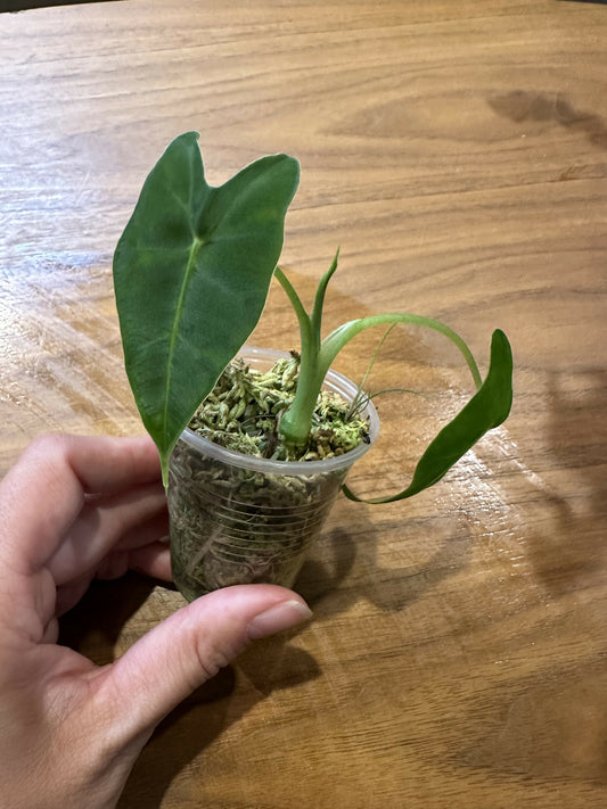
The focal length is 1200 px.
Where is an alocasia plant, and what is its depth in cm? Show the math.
Location: (223, 303)
Opposite edges: (124, 231), (473, 443)
Size in pixels = √((473 − 124)² + (443 − 231)²) = 408 px
Actual size ≈ 11.1 cm
Distance = focal length × actual size ÷ size in pixels = 1200 × 11.1 ÷ 408 = 32.6 cm
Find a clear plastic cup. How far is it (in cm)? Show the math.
Location: (251, 504)
Opposite edges: (175, 584), (355, 386)
Size in pixels = √((355 − 175)² + (584 − 386)²) = 268 px
Actual size ≈ 8.8 cm
Distance = focal length × actual size ÷ size in pixels = 1200 × 8.8 ÷ 268 = 39.4 cm
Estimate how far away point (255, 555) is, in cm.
41.0
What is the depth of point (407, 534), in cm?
48.3
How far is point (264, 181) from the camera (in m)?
0.33
